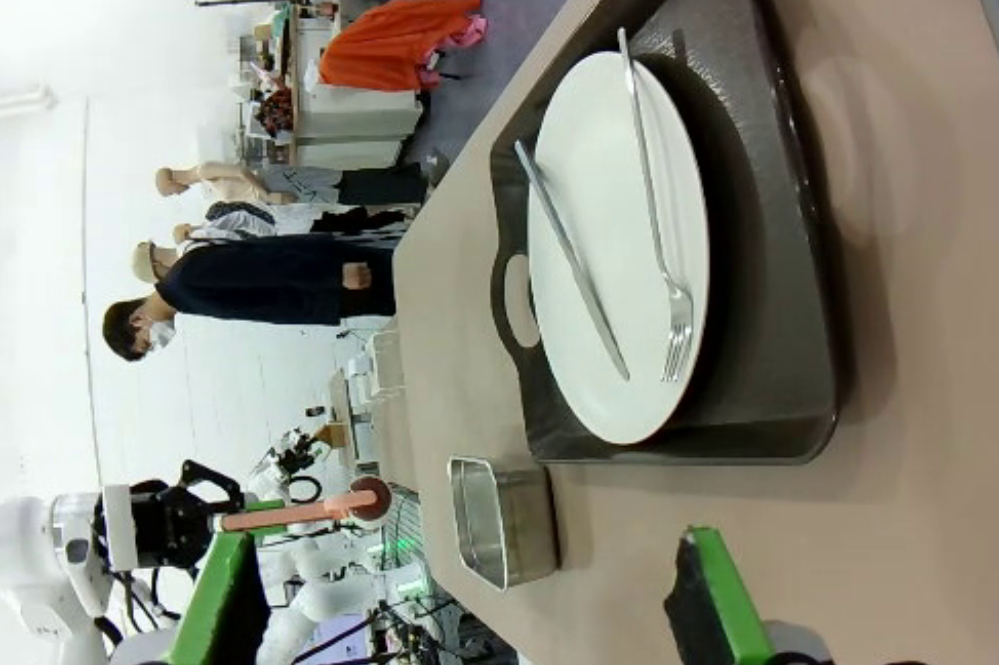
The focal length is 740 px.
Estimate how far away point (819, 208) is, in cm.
32.0
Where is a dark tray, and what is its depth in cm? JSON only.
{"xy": [760, 401], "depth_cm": 37.5}
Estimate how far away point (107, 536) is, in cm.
57.3
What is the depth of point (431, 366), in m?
1.12
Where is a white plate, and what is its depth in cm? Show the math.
Position in the image: (587, 152)
Edges: (608, 54), (629, 441)
Size in the image = sqrt((629 - 608)^2 + (441 - 54)^2) = 388 px
Physical size: about 25.4 cm
Distance = focal length * physical size / size in the image = 740 * 25.4 / 388 = 48.4 cm
